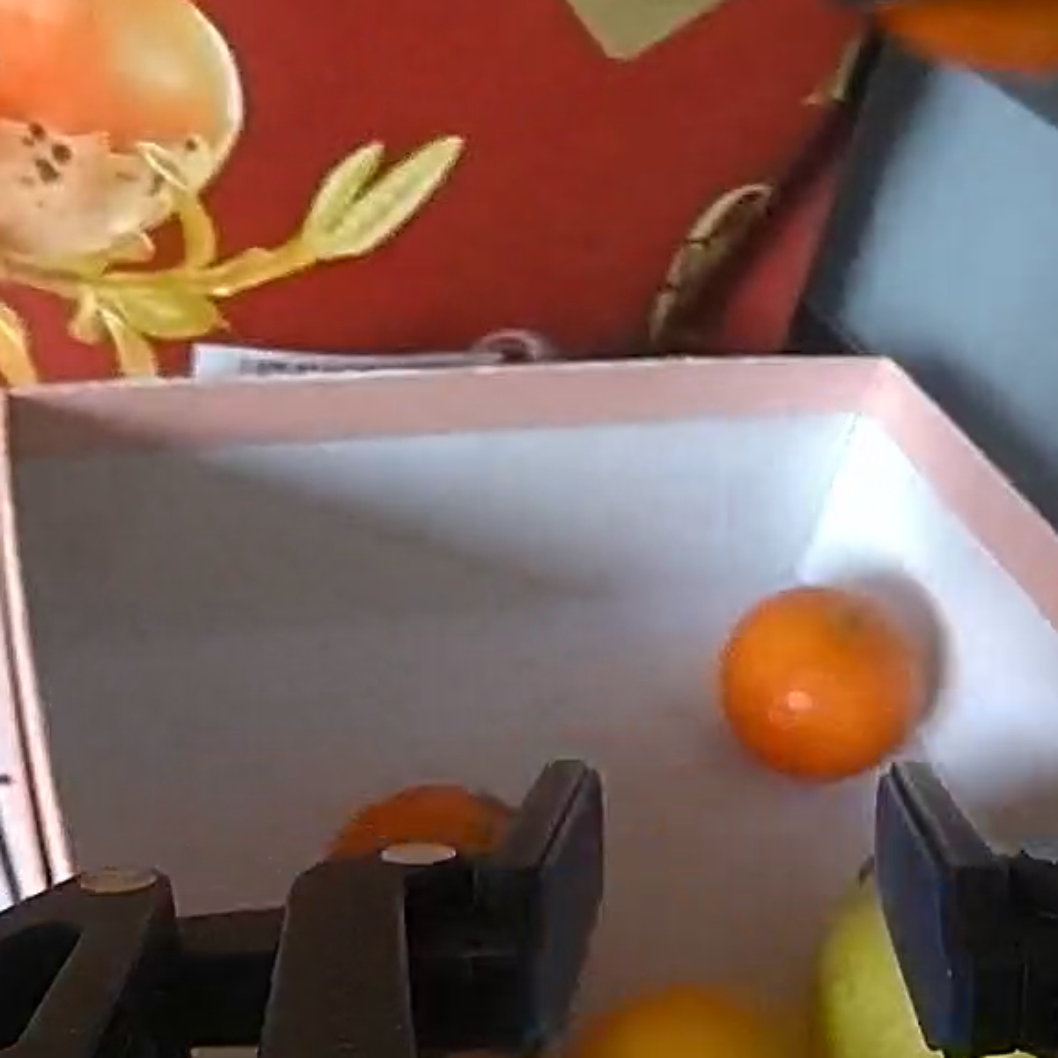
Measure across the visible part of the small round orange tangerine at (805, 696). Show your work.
Physical span ≈ 4.1 cm
Edges: (750, 752), (889, 613)
Apparent span = √((889 - 750)² + (752 - 613)²) = 197 px
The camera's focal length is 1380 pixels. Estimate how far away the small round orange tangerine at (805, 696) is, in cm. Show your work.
Distance from the camera = focal length × physical span / apparent span = 1380 × 4.1 / 197 = 28.7 cm
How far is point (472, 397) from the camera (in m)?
0.261
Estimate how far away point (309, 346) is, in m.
0.268
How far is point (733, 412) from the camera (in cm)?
29.9
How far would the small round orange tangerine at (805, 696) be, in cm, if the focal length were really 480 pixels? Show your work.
Distance from the camera = focal length × physical span / apparent span = 480 × 4.1 / 197 = 10.0 cm
